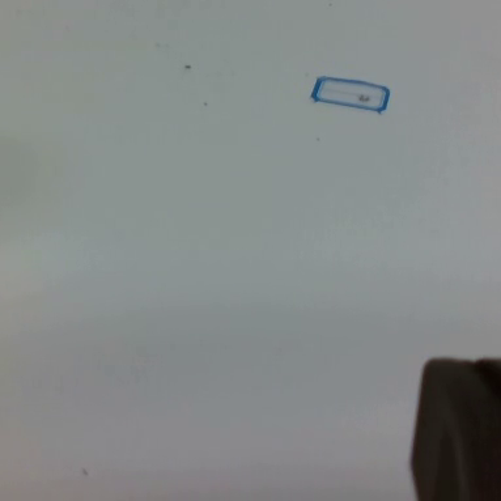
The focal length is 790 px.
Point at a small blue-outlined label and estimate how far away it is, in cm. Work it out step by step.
Location: (357, 94)
Edges: (314, 87), (387, 99)
Size in pixels = sqrt((387 - 314)^2 + (99 - 87)^2) = 74 px
Actual size: about 3.6 cm
Distance = focal length * actual size / size in pixels = 790 * 3.6 / 74 = 38.4 cm
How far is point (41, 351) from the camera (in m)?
0.28
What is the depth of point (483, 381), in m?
0.10
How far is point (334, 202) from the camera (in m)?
0.34
